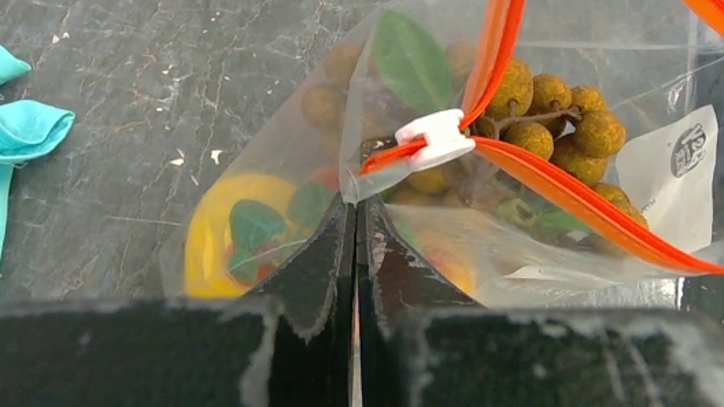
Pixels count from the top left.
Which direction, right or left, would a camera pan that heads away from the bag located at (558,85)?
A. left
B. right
A. left
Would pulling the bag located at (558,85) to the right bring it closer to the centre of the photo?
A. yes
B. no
B. no
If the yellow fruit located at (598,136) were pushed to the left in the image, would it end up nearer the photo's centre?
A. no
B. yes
B. yes
